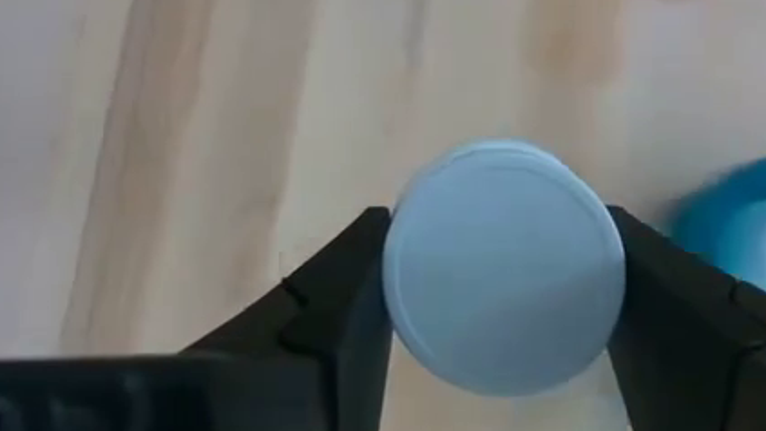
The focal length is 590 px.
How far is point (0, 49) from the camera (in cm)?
24.1
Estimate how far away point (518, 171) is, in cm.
8.9
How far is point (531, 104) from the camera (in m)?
0.26
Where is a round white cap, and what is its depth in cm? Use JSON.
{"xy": [502, 245], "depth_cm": 8.9}
